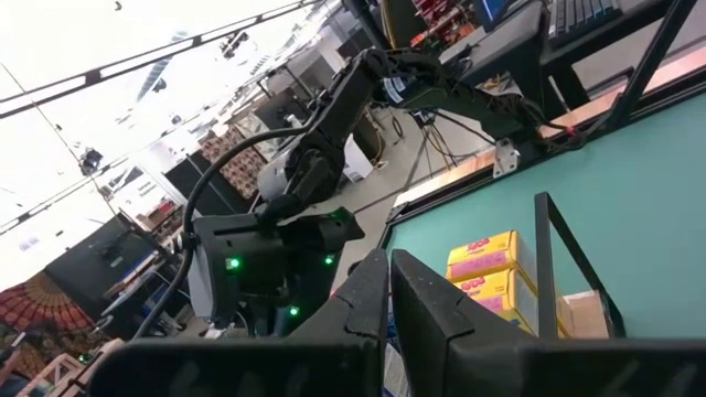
Find the distance between the spot at column 148, row 202 and the camera. Measure in cm. Roughly is fine. Write numbers in words.
four hundred twenty-four centimetres
So is the spot at column 385, row 211 further from the camera than 200 centimetres, would you say?
yes
Is the separation between the spot at column 122, row 296 and the camera under 230 centimetres?
no
What's the extra depth of the spot at column 538, row 197 beyond the spot at column 416, row 274? Measure in cm. Roughly is fine. Write numbers in words.
twenty-four centimetres
Which lies at the greater depth: the spot at column 53, row 311 or the spot at column 367, row 301?
the spot at column 53, row 311
Judging from the image, how far is the spot at column 538, row 197 from the spot at column 122, row 296? Measure in cm. Roughly is fine. Write numbers in words.
three hundred forty-one centimetres
